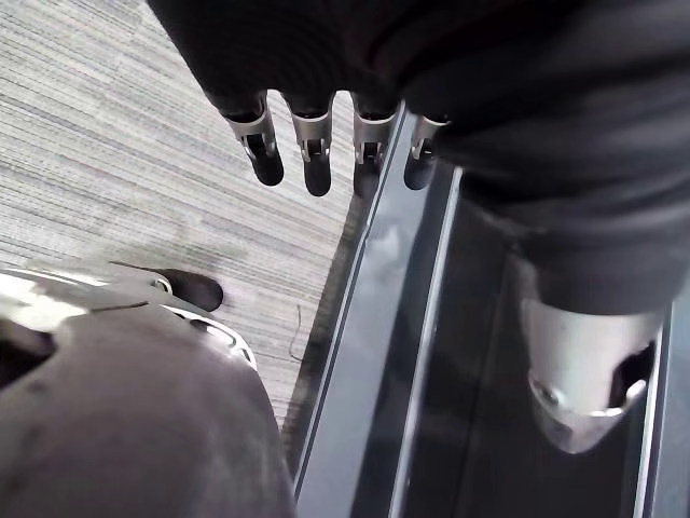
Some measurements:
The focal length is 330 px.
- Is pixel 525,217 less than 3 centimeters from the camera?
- No
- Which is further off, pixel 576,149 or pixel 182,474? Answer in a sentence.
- Of pixel 576,149 and pixel 182,474, the one sitting further away is pixel 182,474.
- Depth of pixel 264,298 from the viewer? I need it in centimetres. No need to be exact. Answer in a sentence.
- Pixel 264,298 appears at a camera distance of 62 centimeters.
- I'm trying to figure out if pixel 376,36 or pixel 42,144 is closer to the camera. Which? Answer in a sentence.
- Depth-wise, of pixel 376,36 and pixel 42,144, the nearer is pixel 376,36.
